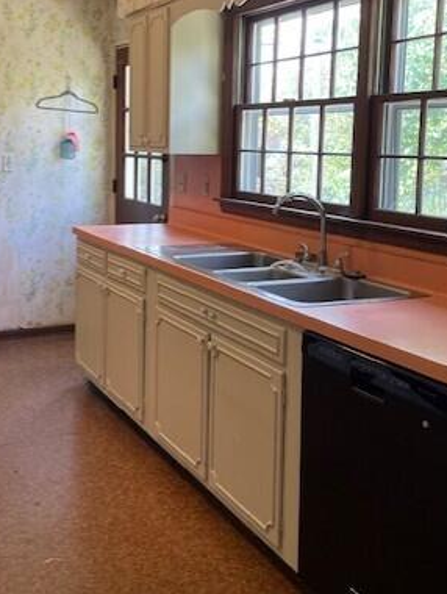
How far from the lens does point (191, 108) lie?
12.0 feet

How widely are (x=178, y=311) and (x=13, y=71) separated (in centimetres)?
277

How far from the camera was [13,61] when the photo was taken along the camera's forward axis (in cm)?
476

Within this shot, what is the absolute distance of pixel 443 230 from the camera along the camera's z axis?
2.45 m

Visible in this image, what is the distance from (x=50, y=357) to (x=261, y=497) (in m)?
2.61

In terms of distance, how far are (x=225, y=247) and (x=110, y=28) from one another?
8.25 feet

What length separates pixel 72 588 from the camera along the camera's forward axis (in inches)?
93.1

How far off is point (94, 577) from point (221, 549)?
45 centimetres

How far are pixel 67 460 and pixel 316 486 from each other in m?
1.44

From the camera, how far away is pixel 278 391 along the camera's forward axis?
2.30 m

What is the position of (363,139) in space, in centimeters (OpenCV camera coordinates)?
(53, -60, 275)

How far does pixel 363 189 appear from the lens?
2.78 m

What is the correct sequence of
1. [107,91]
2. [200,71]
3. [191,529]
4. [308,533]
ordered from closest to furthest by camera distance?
[308,533], [191,529], [200,71], [107,91]

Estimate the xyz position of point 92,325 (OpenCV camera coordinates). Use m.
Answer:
(-0.70, 0.15, 3.85)

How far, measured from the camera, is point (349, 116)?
9.62ft

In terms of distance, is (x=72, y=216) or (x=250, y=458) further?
(x=72, y=216)

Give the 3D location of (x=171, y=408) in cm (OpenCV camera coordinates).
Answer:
(-22, 46, 304)

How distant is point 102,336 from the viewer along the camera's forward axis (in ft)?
12.2

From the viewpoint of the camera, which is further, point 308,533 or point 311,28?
point 311,28

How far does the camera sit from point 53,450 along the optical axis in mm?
3336

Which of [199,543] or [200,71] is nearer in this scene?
[199,543]

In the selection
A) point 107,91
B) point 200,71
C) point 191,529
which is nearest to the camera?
point 191,529

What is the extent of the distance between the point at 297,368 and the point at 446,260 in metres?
0.64
